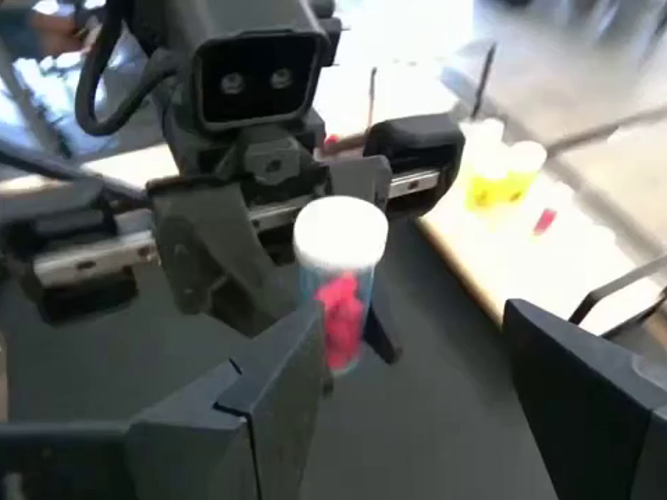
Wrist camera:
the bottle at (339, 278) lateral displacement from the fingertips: Left by 23 millimeters.
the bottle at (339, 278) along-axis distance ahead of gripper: 23 millimeters.
